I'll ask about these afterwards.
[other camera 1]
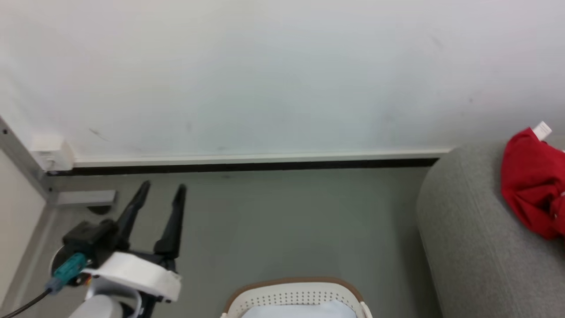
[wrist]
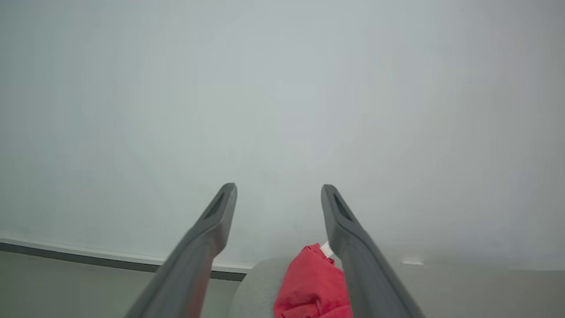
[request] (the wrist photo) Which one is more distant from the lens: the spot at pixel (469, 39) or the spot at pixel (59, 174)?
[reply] The spot at pixel (59, 174)
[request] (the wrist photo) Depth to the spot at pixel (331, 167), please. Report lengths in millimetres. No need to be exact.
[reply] 619 mm
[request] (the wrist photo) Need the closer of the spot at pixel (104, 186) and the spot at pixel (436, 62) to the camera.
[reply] The spot at pixel (436, 62)
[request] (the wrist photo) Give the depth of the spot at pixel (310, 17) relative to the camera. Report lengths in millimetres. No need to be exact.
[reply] 485 mm
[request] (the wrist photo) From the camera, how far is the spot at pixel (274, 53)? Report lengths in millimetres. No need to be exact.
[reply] 514 mm
